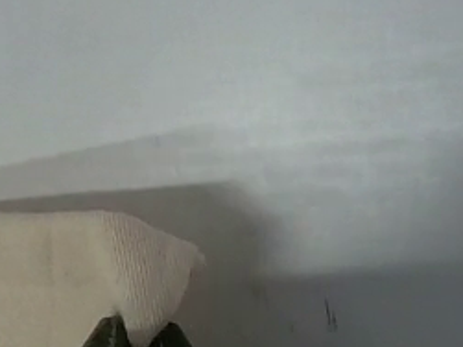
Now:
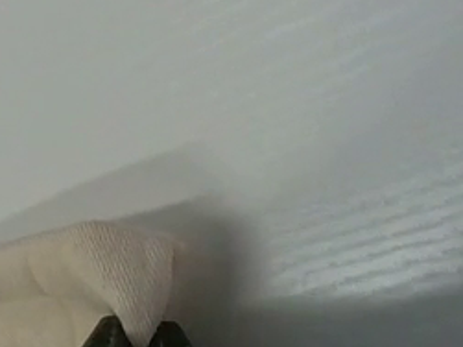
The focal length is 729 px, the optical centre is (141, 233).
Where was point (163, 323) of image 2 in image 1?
on the gripper
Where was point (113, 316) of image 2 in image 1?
on the gripper
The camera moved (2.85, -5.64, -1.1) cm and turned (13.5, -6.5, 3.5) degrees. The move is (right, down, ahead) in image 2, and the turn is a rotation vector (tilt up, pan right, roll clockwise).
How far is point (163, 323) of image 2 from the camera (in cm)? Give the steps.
Match in image 1: it moves with the camera, so can't triangulate
Estimated depth ~ 13.8 cm
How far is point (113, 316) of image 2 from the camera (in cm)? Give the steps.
Match in image 1: it moves with the camera, so can't triangulate
Estimated depth ~ 14.4 cm
